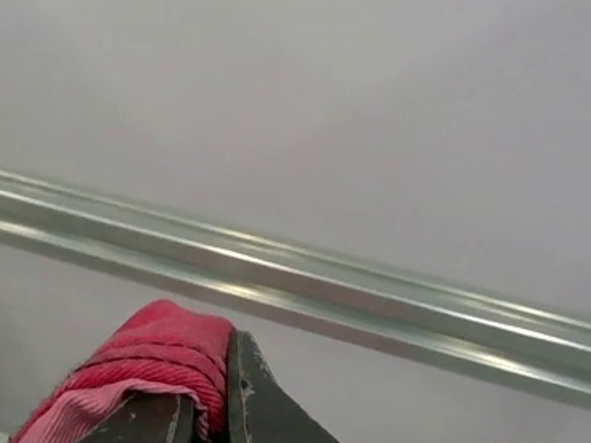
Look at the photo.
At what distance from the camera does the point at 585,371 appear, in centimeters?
That's 27.8 cm.
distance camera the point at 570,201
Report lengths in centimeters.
Roughly 55.7 cm.
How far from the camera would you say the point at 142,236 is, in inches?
11.3 in.
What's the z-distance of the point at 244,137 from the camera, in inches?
The camera is 23.4 in from the point at 244,137.
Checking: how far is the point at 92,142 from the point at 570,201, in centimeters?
About 44.8 cm, straight-line.
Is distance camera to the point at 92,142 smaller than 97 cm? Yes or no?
Yes.
